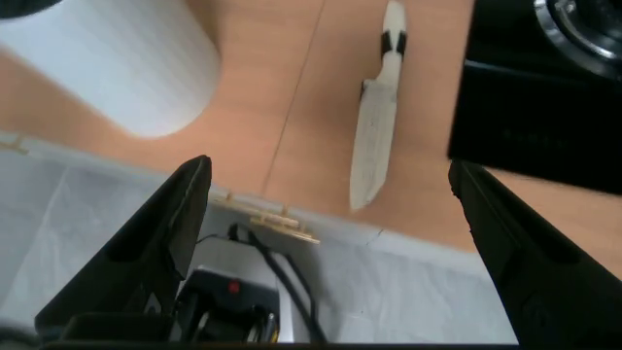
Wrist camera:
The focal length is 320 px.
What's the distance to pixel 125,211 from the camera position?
Close to 122.8 cm.
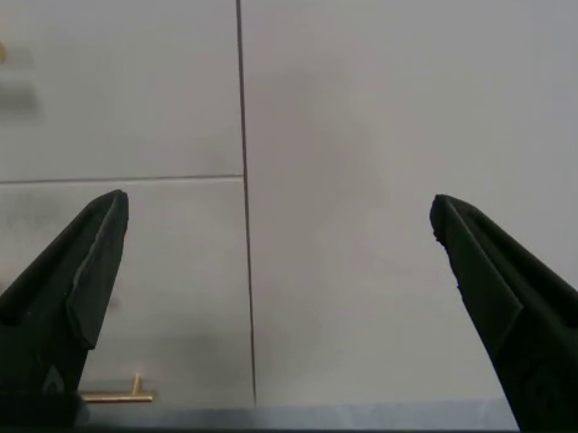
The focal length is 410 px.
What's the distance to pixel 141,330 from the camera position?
Close to 44.5 cm.
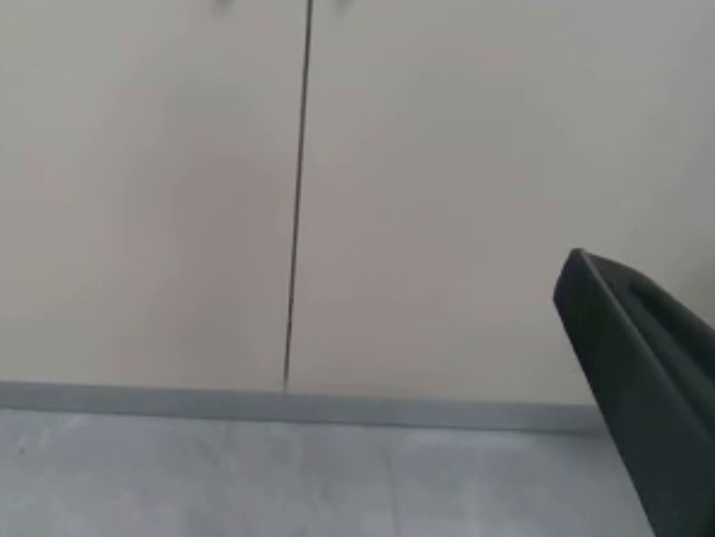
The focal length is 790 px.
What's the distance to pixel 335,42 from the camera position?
Close to 55.3 cm.
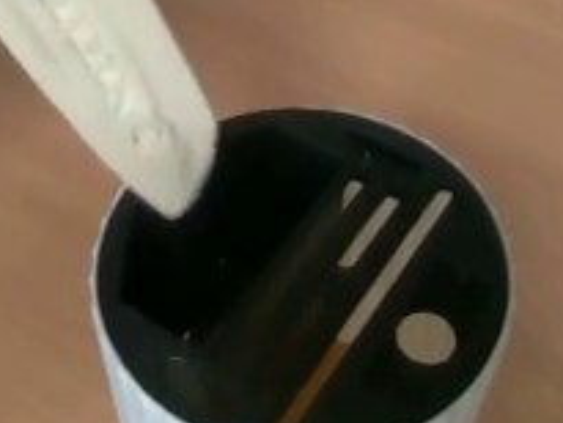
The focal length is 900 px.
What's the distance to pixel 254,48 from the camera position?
Close to 65.5 cm.
